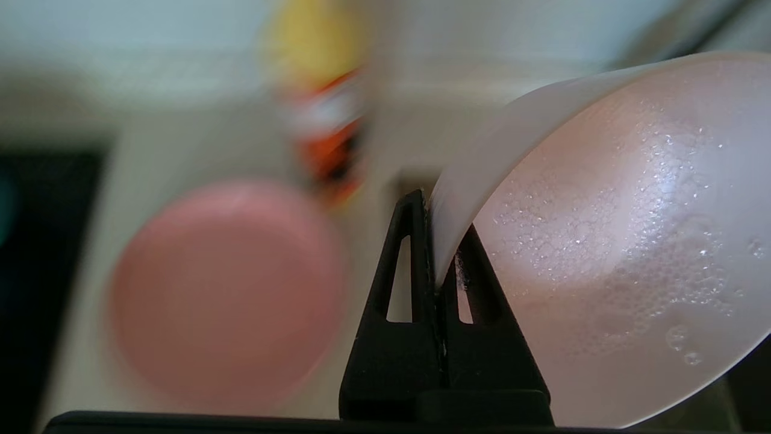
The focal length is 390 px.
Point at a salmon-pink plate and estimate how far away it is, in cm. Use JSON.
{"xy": [223, 290], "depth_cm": 35.9}
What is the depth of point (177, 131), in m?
0.432
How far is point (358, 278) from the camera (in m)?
0.364
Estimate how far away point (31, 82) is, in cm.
42.7
